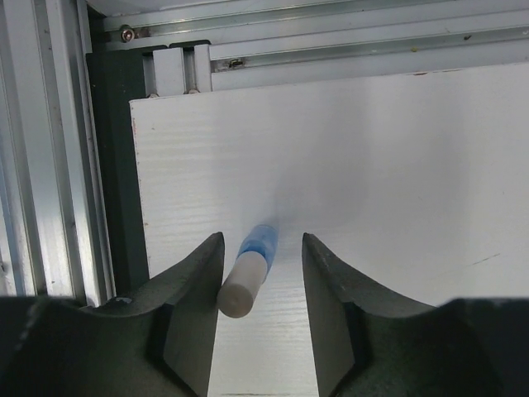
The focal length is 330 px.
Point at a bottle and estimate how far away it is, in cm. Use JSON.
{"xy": [237, 294], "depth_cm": 12.5}
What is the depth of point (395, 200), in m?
0.200
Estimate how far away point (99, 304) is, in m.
0.230
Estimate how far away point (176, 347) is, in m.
0.076
